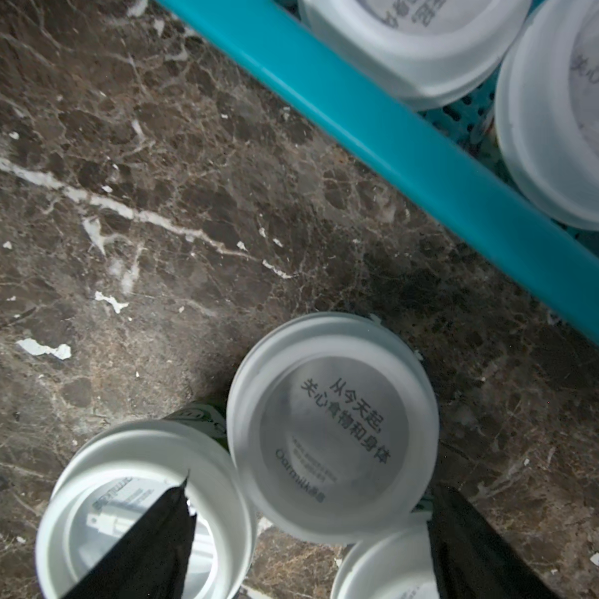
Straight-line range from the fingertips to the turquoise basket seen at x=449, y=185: 3 inches.
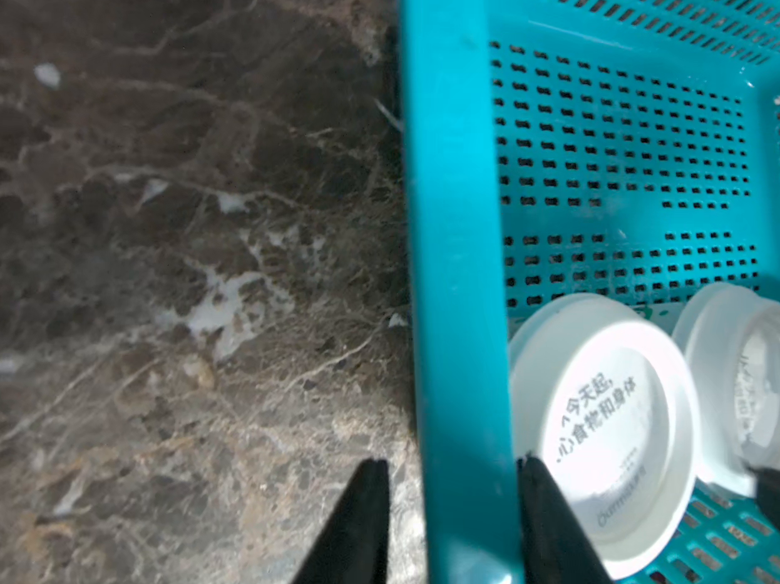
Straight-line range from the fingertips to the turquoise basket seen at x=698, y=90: 11 inches.
